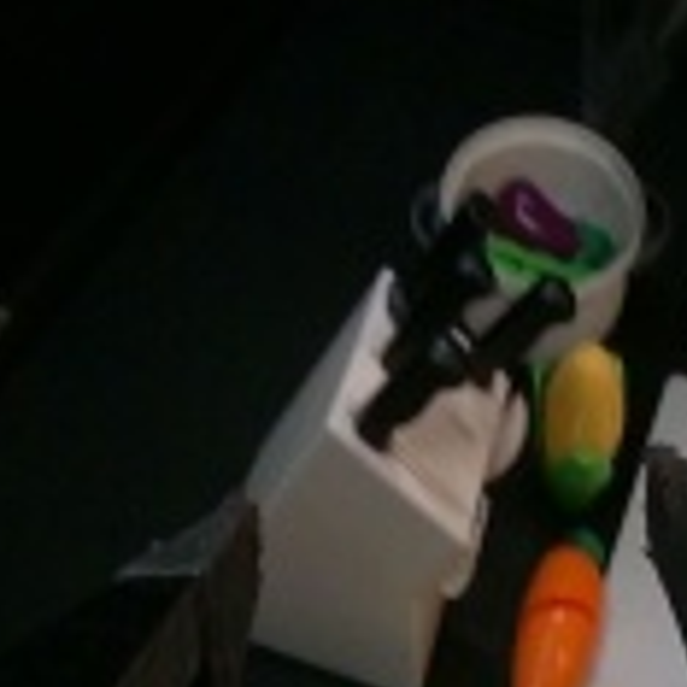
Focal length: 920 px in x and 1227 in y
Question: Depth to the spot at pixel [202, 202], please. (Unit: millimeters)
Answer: 676

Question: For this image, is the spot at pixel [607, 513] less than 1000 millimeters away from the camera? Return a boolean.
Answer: True

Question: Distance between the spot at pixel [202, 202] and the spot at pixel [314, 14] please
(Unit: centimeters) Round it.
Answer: 19

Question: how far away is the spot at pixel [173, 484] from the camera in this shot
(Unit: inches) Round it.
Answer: 21

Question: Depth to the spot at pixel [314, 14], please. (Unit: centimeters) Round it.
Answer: 79

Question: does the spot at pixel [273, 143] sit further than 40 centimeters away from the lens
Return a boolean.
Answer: True

